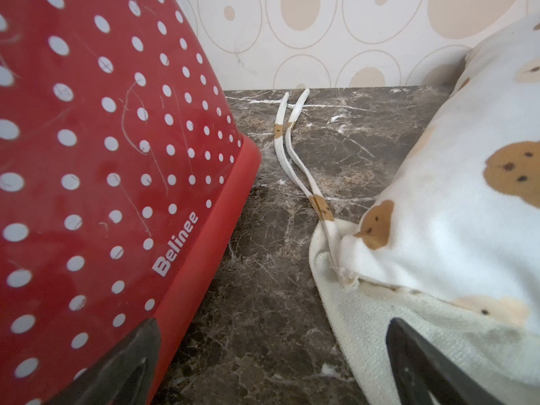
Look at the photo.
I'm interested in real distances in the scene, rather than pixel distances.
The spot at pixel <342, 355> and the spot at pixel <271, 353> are 5 centimetres apart.
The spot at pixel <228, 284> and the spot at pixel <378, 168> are 19 centimetres apart.
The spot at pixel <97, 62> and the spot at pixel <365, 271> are 18 centimetres apart.
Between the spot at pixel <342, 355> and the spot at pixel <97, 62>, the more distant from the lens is the spot at pixel <342, 355>.
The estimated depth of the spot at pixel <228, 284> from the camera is 19 centimetres.
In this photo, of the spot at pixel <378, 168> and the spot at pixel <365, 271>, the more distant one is the spot at pixel <378, 168>.
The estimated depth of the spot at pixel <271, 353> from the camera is 15 centimetres.
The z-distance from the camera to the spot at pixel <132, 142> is 12 centimetres.
